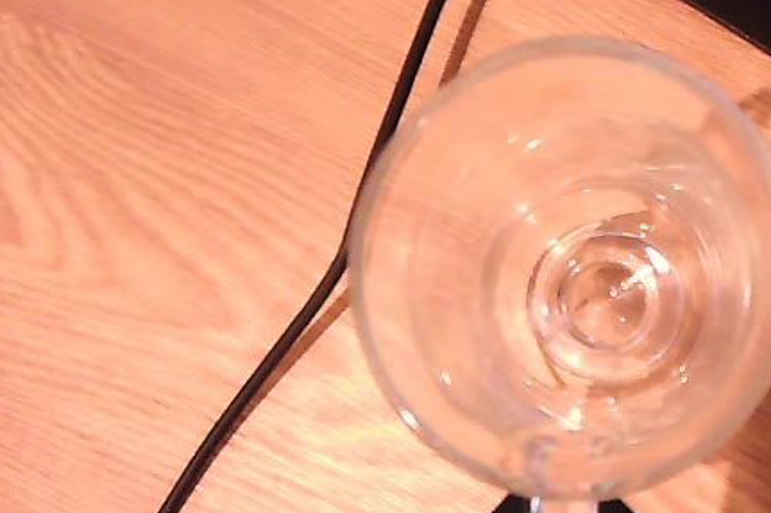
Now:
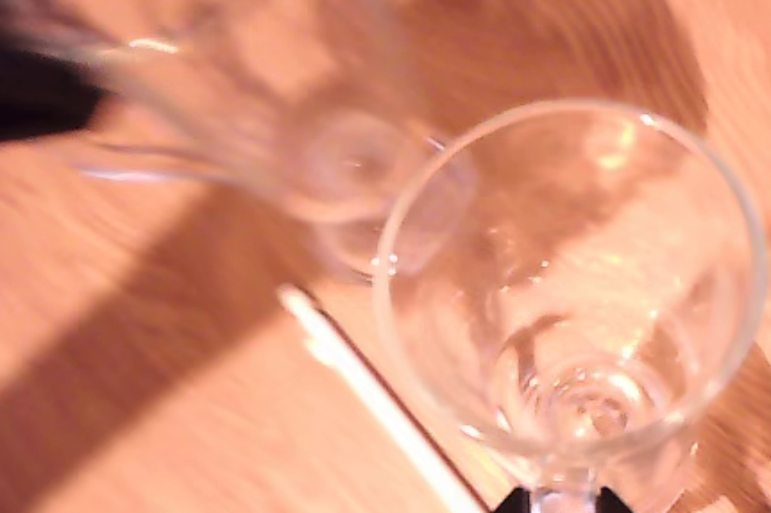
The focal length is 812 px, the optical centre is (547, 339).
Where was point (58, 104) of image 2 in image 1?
moved
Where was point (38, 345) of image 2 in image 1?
out of view
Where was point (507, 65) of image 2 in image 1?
out of view
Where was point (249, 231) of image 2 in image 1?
out of view
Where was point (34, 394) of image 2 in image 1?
out of view
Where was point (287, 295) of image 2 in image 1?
out of view
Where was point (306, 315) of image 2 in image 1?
out of view
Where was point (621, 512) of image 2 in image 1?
on the gripper
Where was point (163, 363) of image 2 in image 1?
out of view
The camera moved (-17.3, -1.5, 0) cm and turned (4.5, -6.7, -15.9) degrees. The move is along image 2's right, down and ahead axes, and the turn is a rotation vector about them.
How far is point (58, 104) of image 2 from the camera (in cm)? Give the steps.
Match in image 1: it moved, so can't triangulate
Depth by eye ~ 15.8 cm
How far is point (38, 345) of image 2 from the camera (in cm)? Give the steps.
Match in image 1: out of view, so can't triangulate
Depth by eye ~ 32.9 cm
